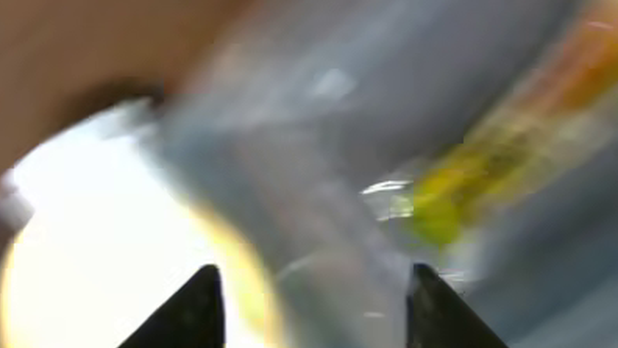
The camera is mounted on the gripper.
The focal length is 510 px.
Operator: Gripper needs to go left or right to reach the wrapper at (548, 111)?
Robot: Right
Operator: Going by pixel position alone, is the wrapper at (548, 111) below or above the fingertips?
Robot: Above
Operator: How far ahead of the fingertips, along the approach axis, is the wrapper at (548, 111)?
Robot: 12.4 cm
